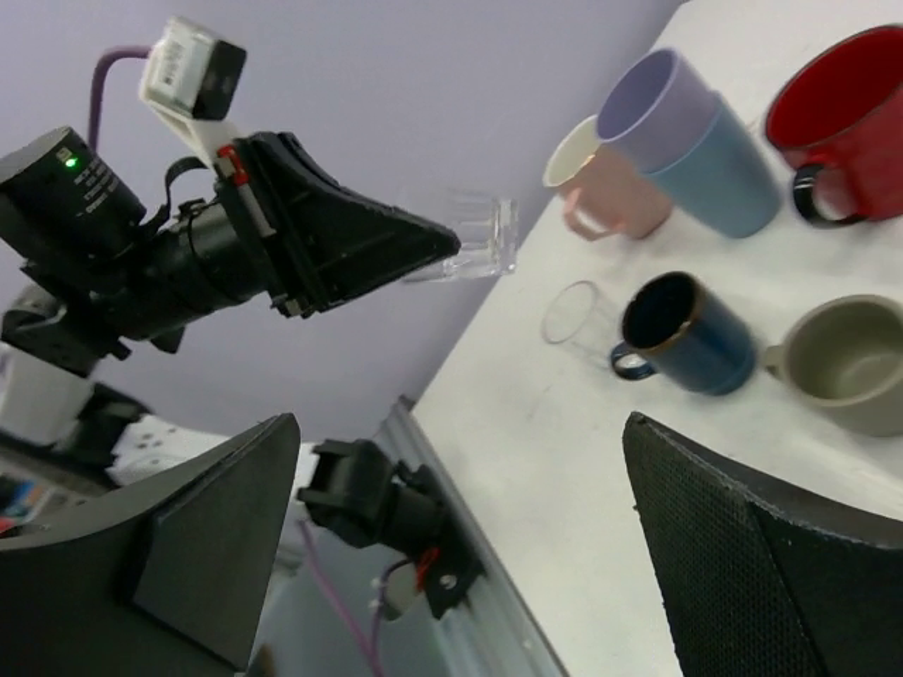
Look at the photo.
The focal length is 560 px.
depth from camera for the lavender cup located at <659, 109>
1: 12 centimeters
2: 37 centimeters
3: 21 centimeters
4: 64 centimeters
-> 2: 37 centimeters
What forward distance along the gripper's pointing direction separates the fingertips from the navy cup located at <687, 337>?
1: 7 centimeters
2: 14 centimeters
3: 3 centimeters
-> 2: 14 centimeters
For alignment with the navy cup located at <687, 337>, what lateral step should the arm take?
1: 14 centimeters left
2: 14 centimeters right
-> 2: 14 centimeters right
Forward distance along the gripper's axis, fingertips to the light blue cup located at <723, 184>?
1: 27 centimeters
2: 15 centimeters
3: 50 centimeters
-> 1: 27 centimeters
is the lavender cup located at <659, 109> on the gripper's right side
1: Yes
2: No
-> 1: Yes
Find the left/right offset of the light blue cup located at <723, 184> relative to the tips of the gripper.
1: 19 centimeters right
2: 19 centimeters left
-> 1: 19 centimeters right
